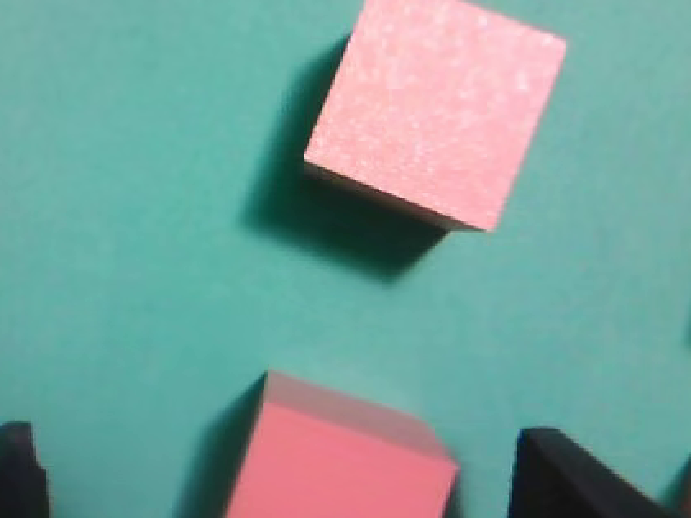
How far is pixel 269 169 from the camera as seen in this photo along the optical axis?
0.497ft

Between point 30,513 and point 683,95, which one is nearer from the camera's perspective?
point 30,513

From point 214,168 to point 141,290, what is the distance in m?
0.027

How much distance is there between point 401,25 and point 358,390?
6.8 cm

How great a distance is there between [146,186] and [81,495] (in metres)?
0.060

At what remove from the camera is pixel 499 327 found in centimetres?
15.4

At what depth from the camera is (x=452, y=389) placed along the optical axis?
154mm

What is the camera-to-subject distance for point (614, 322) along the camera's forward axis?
0.155 m

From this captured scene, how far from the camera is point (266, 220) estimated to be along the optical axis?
0.151 meters

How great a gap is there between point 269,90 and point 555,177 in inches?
2.21

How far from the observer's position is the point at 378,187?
122mm

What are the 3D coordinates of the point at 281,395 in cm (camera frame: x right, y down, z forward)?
(-1.0, 2.2, 12.9)

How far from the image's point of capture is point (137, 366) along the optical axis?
15.1cm

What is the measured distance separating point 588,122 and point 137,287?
90 millimetres

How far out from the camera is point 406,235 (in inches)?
6.00

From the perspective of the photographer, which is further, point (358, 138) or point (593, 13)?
point (593, 13)

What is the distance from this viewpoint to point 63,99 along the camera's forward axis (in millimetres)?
151

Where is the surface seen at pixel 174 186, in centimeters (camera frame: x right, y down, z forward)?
(-3.3, -1.4, 15.1)

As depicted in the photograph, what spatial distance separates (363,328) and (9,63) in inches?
3.35

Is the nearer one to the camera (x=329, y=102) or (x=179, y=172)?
(x=329, y=102)

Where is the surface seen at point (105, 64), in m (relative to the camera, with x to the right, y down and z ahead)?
(-0.046, -0.037, 0.151)
